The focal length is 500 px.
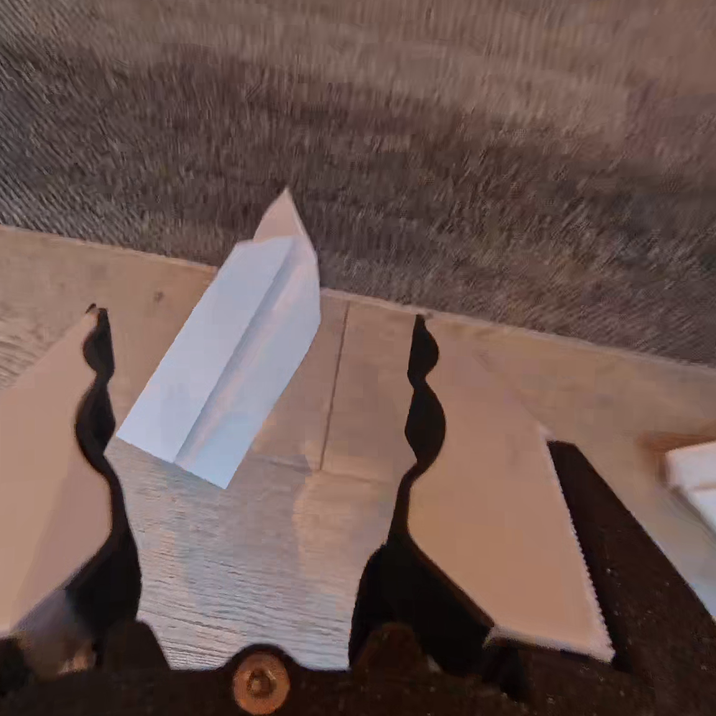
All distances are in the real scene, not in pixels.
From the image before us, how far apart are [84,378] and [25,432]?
0.017 metres

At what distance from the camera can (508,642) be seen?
64 mm

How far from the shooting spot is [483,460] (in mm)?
90

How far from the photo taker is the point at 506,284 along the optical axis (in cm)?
53.3

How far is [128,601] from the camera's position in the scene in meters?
0.069

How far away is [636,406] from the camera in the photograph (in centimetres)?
53.9

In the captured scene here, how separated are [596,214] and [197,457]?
0.471 m

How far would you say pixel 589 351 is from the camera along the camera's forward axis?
0.539 meters

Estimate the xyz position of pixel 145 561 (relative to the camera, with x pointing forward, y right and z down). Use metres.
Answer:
(0.403, -0.186, 0.176)

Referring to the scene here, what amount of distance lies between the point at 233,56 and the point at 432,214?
263mm

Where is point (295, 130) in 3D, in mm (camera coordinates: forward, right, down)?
(511, -70, -232)

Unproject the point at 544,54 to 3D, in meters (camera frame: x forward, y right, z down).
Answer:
(0.598, 0.192, -0.330)

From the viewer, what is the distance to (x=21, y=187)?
43.2 cm

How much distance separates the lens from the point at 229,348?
42.4 cm

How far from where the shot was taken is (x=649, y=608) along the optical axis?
0.071 m

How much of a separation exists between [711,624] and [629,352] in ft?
1.729
